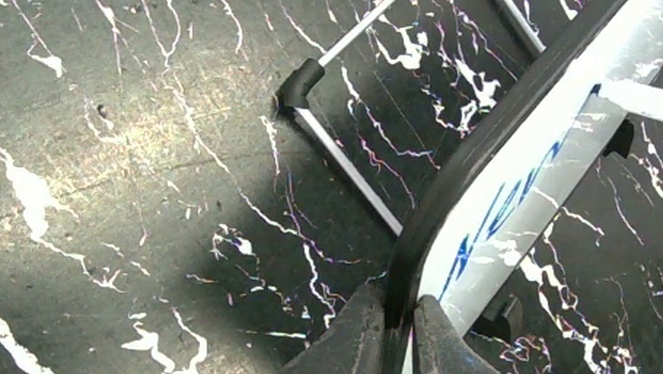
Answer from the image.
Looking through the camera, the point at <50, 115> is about 25.8 centimeters away.
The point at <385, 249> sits 31.4 centimeters from the camera.
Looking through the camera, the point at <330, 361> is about 9.7 centimeters away.
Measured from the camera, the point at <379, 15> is 33.0 centimeters away.
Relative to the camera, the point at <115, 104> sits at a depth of 26.9 centimeters.
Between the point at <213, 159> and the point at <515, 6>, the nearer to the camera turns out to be the point at <213, 159>.
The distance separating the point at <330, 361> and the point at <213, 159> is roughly 19.6 centimeters.
